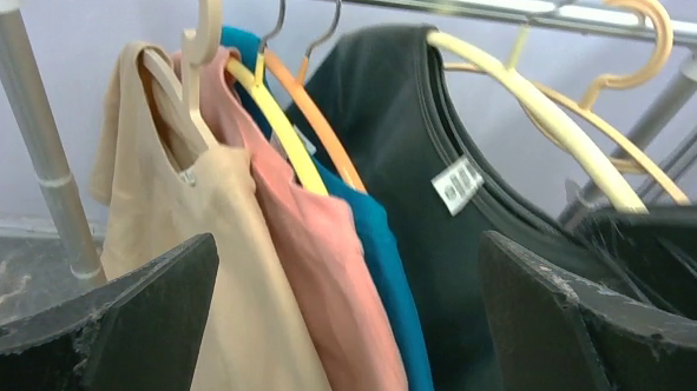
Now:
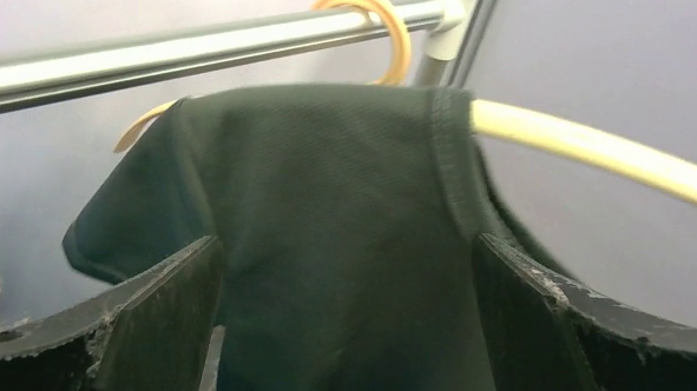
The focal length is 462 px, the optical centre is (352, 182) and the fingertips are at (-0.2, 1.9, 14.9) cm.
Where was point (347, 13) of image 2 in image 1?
[627, 13]
